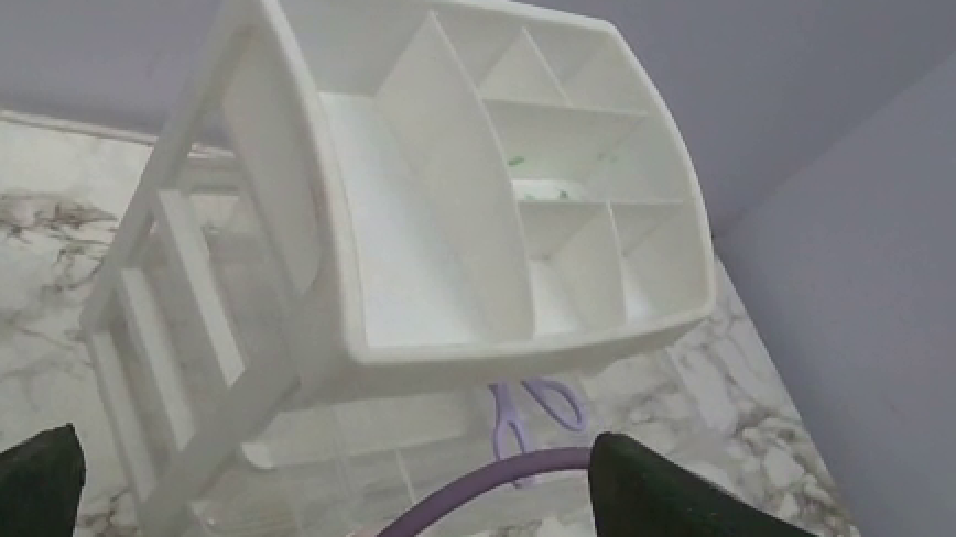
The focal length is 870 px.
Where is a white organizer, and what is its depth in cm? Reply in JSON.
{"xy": [450, 205], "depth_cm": 39.3}
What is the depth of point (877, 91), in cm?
81.3
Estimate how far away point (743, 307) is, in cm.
92.4
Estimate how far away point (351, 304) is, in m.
0.302
